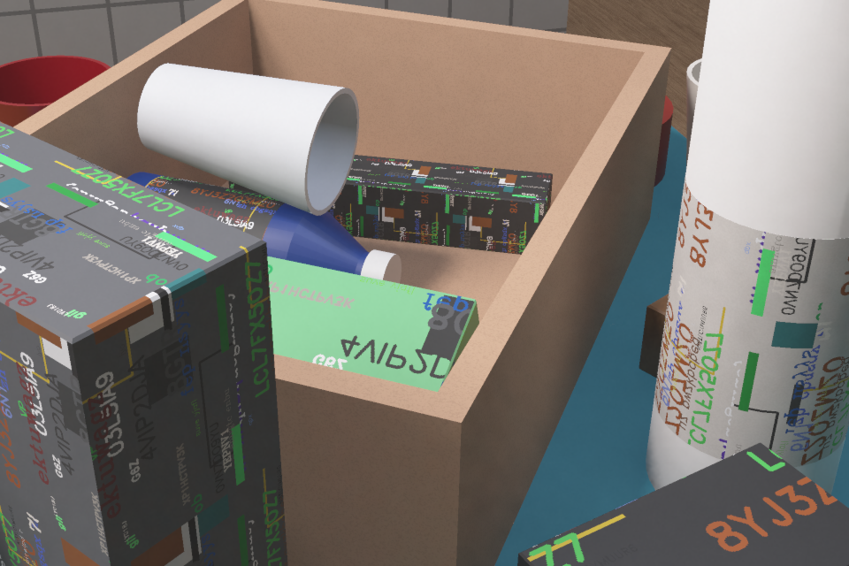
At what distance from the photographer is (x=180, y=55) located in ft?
2.432

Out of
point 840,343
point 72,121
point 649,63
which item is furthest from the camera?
point 649,63

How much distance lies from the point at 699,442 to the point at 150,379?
1.013 ft

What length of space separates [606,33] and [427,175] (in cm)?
302.6

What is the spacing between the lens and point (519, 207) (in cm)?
73.2

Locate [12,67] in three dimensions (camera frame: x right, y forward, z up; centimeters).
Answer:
(-26.6, 76.8, 13.9)

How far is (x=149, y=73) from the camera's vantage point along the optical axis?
712 mm

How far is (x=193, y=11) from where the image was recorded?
1009mm

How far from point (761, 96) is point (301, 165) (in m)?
0.255

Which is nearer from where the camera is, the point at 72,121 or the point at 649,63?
the point at 72,121

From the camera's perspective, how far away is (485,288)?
715mm

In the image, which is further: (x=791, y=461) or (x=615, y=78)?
(x=615, y=78)

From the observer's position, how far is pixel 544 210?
73.0cm

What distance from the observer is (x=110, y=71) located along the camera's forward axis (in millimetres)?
692

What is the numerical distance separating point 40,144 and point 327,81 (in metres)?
0.482

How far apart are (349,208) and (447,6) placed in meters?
0.386

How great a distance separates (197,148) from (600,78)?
0.263 m

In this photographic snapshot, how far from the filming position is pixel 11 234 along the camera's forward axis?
0.304m

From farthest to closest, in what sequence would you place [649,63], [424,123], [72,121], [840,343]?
[424,123]
[649,63]
[72,121]
[840,343]

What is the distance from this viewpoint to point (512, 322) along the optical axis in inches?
18.54

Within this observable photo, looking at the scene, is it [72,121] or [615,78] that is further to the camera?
[615,78]

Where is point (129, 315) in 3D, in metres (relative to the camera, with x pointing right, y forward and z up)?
(-0.068, 0.275, -0.007)

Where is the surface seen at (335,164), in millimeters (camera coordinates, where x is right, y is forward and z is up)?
(-50, 675, 67)
